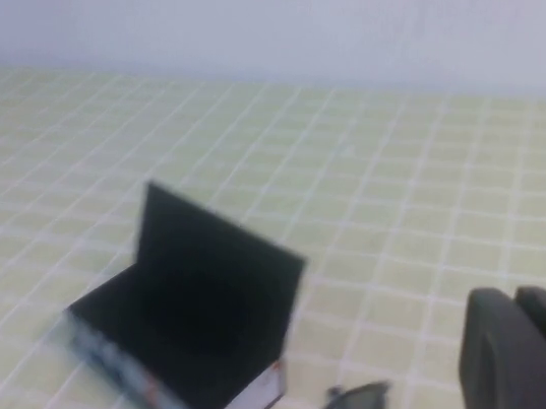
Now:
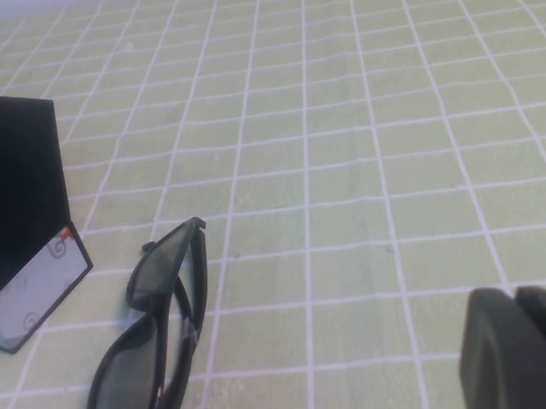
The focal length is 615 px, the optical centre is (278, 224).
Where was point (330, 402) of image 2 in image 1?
out of view
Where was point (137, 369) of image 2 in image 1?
out of view
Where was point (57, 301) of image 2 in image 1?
out of view
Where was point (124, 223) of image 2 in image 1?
[316, 353]
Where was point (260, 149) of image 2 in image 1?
[452, 311]
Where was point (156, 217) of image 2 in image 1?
[344, 358]
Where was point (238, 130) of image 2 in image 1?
[434, 280]
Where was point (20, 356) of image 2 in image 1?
out of view
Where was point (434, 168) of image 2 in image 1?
out of view
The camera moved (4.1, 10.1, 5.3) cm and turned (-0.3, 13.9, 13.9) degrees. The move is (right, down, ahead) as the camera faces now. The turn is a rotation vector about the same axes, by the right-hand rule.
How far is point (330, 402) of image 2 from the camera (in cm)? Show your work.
In image 1: out of view, so can't triangulate
Depth by eye ≈ 27.9 cm
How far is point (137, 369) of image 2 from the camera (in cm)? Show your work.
In image 1: out of view, so can't triangulate
Depth by eye ≈ 31.3 cm
